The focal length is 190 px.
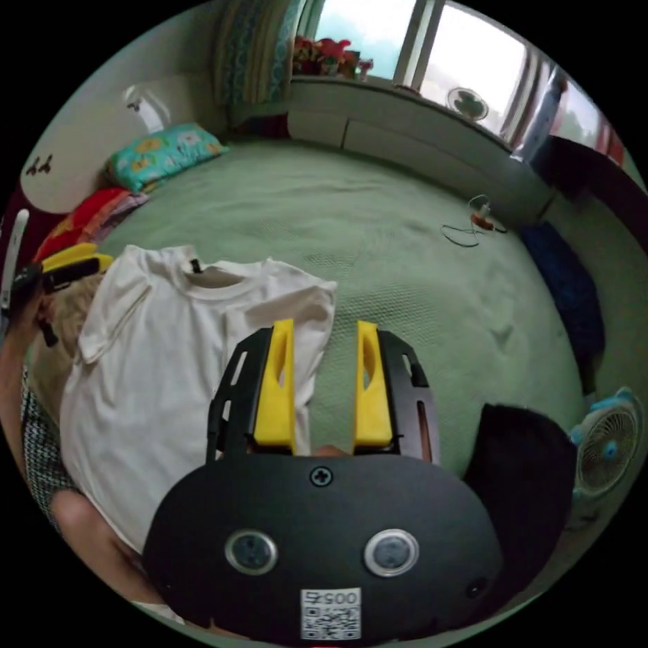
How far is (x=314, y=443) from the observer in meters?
0.204

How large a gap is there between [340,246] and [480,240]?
0.608m

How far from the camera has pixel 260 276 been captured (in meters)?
0.300

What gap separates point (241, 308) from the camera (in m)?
0.270

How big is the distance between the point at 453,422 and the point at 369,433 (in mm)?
259

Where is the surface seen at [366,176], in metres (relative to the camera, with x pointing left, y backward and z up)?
(-0.176, -0.681, 0.629)

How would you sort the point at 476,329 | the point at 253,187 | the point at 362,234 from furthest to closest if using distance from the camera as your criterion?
the point at 253,187
the point at 362,234
the point at 476,329

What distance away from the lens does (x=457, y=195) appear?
0.816 metres

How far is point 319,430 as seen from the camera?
0.697ft

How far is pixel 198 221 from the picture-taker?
38.5 centimetres

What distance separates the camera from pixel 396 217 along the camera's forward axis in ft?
1.681

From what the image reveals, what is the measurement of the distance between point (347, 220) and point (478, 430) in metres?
0.521

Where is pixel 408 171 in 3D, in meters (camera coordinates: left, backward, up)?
(-0.481, -0.861, 0.892)

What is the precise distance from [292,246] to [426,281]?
28.0cm

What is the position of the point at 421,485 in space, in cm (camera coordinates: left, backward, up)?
(-2.8, -3.9, -4.6)

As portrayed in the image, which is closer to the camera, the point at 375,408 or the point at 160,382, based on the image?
the point at 375,408

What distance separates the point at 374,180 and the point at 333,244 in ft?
1.838

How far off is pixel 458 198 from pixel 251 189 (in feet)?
3.407

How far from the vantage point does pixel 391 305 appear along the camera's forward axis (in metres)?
0.316

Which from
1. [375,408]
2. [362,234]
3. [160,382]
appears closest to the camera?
[375,408]

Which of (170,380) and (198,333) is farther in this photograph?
(198,333)

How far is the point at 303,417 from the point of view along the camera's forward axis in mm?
216

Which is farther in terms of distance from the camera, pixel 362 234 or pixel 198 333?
pixel 362 234
